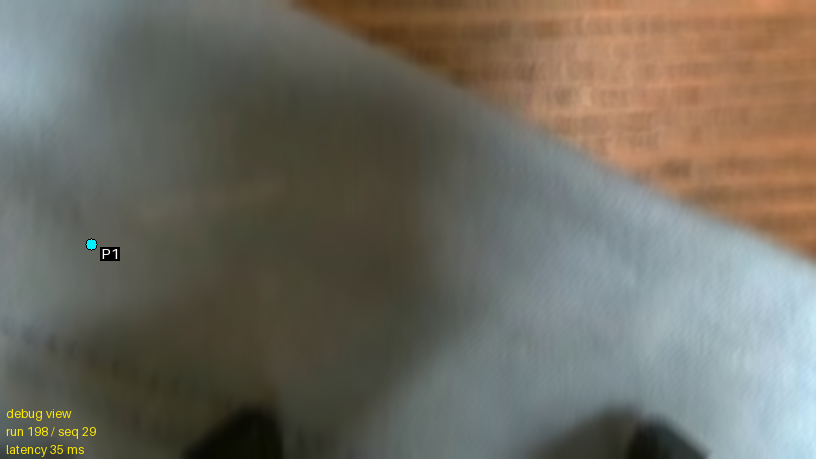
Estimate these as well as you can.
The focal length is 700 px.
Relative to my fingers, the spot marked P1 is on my left.
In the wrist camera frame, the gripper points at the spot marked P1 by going up.
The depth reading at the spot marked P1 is 9.6 cm.
